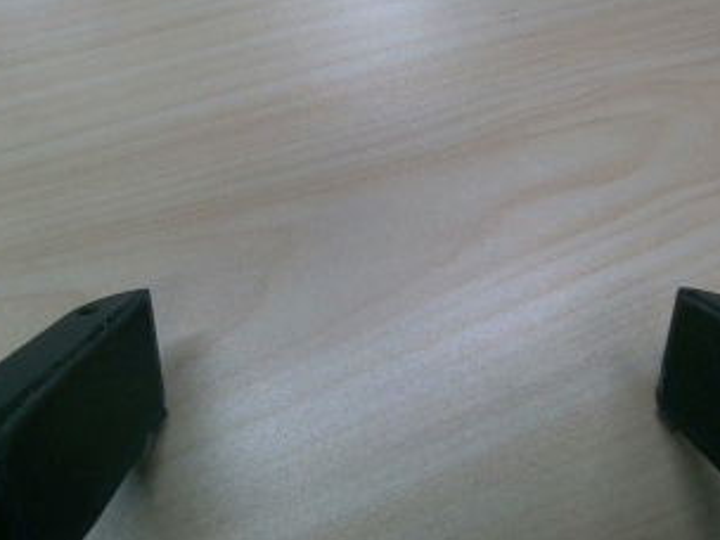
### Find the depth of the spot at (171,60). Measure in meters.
0.166

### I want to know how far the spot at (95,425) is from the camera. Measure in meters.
0.073

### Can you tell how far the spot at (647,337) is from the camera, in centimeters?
13.4

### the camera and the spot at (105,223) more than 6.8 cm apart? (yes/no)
Yes

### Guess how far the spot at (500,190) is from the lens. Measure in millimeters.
150

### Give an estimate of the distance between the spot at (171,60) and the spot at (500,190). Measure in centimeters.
11.3

